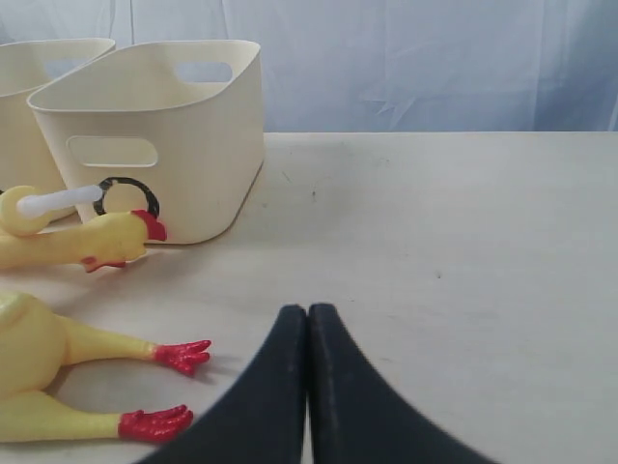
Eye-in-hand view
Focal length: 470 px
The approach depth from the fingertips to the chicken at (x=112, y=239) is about 27.5 cm.
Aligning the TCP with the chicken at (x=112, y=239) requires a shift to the left.
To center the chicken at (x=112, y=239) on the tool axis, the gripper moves 16.3 cm left and 9.1 cm down.
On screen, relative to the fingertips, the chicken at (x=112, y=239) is higher.
